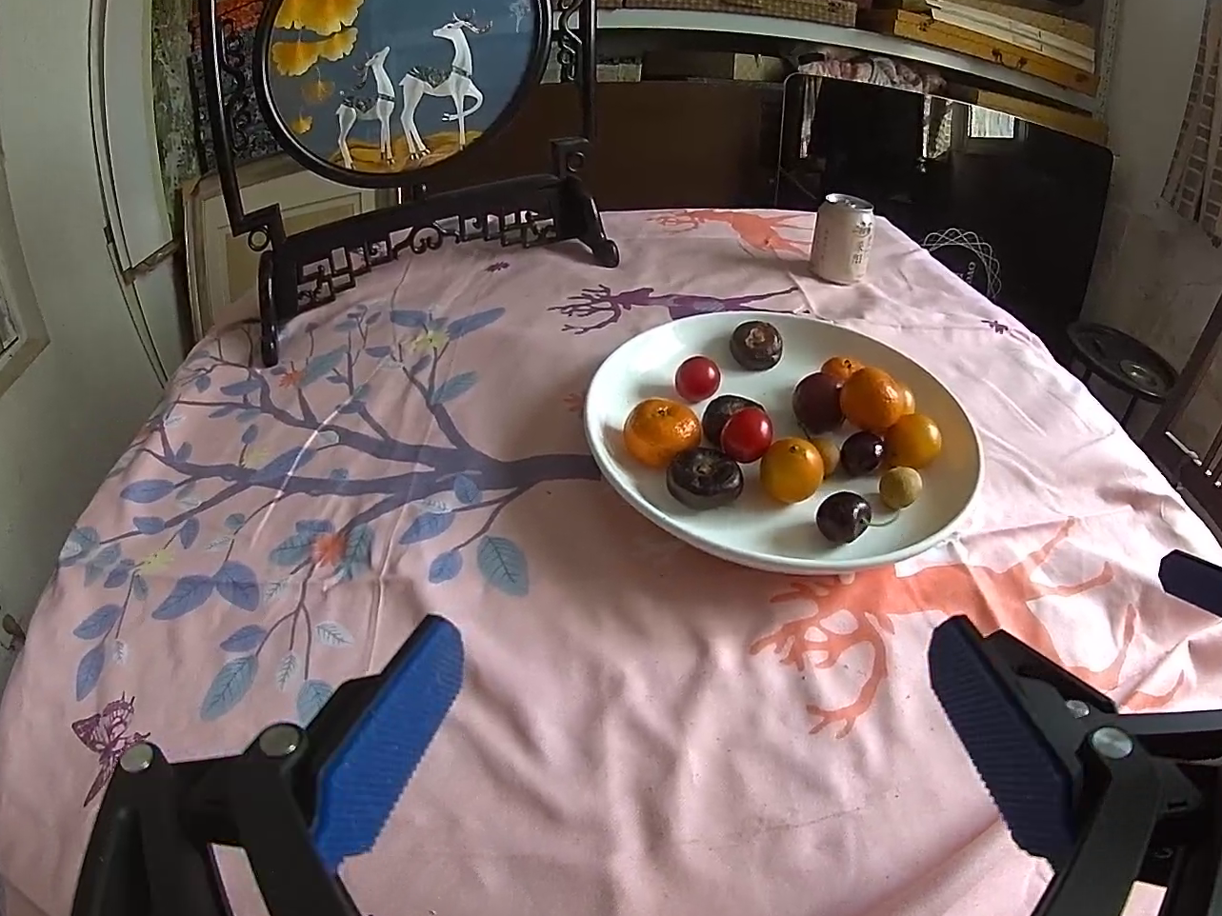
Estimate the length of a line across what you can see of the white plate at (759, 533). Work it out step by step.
Actual size: about 24.6 cm
Edge pixels: (591, 383), (969, 501)
Size in the image = sqrt((969 - 591)^2 + (501 - 383)^2) = 396 px
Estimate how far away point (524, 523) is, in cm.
32.2
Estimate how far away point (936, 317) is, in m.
0.540
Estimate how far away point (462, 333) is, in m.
0.470
